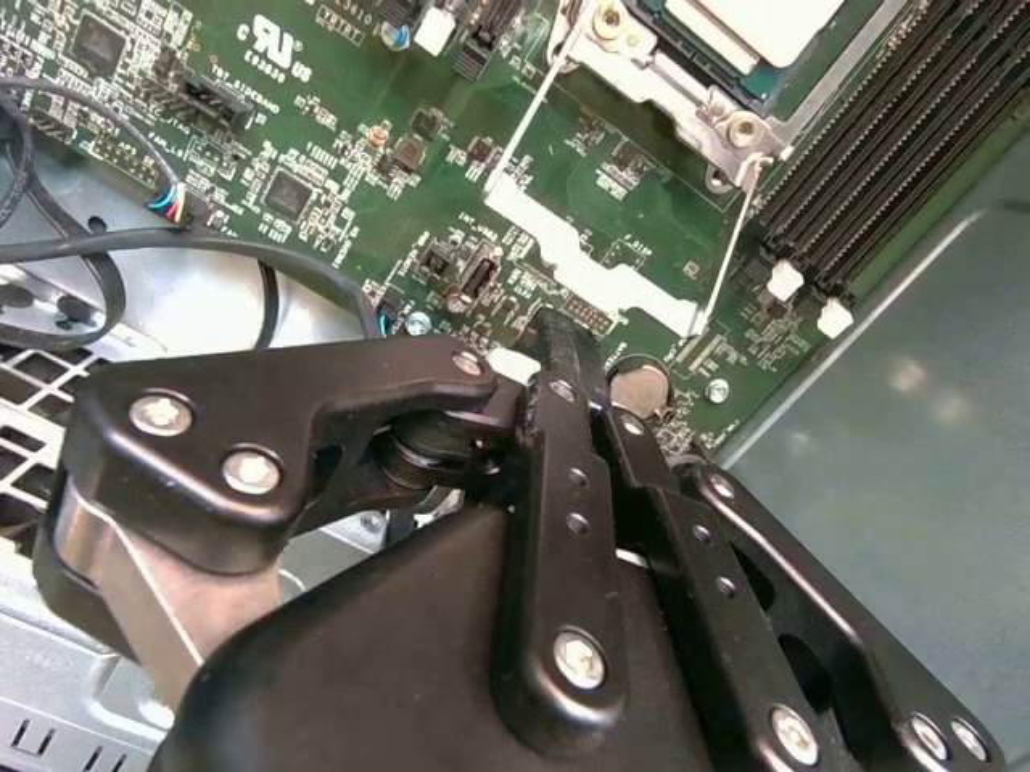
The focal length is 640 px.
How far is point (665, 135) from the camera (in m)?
0.18
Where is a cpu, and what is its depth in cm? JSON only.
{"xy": [760, 24], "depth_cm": 16.0}
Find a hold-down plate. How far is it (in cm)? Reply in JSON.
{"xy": [564, 234], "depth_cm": 19.2}
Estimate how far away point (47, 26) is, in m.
0.17
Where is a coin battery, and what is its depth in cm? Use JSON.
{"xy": [647, 388], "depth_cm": 21.0}
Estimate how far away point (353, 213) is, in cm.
18.9
